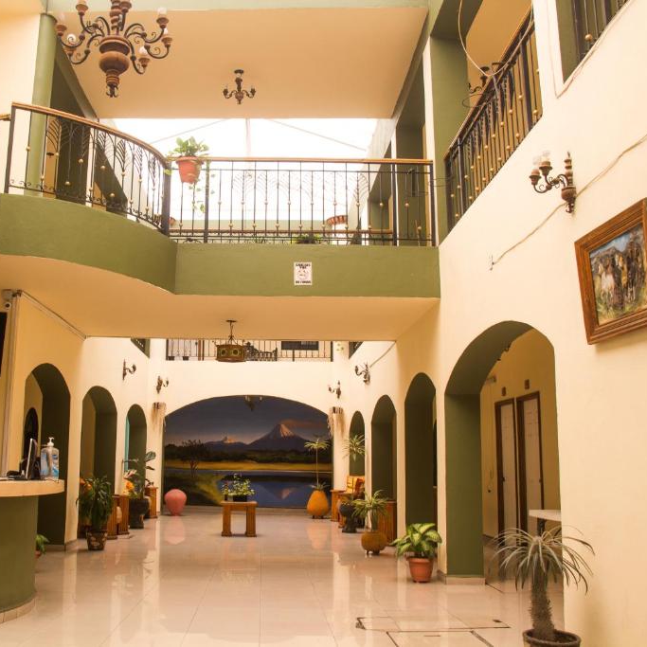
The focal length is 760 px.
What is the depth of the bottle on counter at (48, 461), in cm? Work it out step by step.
Edge pixels: (49, 437), (49, 479)
Real size ≈ 36.9 cm
Size in pixels = 479 − 437 = 42 px
Distance from the camera = focal length × real size ÷ size in pixels = 760 × 36.9 ÷ 42 = 667.7 cm
